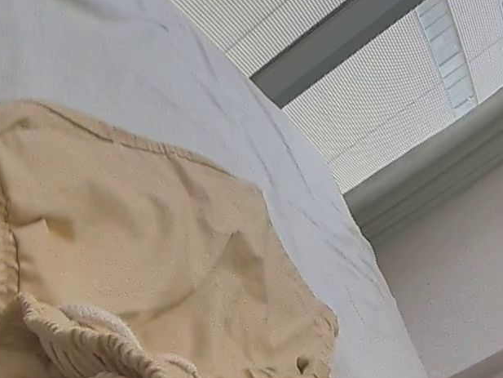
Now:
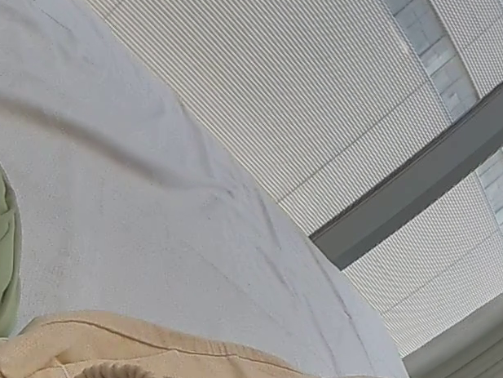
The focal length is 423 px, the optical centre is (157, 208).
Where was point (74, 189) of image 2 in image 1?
[17, 14]
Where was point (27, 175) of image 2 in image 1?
out of view
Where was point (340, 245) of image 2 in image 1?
[279, 84]
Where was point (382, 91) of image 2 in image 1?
out of view
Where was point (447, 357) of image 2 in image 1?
[384, 193]
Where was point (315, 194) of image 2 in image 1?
[256, 41]
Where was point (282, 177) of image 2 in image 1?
[221, 18]
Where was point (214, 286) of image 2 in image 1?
[152, 101]
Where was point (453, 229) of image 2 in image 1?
[391, 70]
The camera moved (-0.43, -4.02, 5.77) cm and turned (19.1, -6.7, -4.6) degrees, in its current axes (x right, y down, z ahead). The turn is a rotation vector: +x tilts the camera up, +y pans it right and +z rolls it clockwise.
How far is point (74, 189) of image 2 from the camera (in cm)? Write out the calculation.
Match in image 1: (17, 14)
Lens distortion: too large to triangulate
Estimated depth ≈ 34.6 cm
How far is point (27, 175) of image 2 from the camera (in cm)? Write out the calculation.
Match in image 1: out of view, so can't triangulate
Estimated depth ≈ 30.6 cm
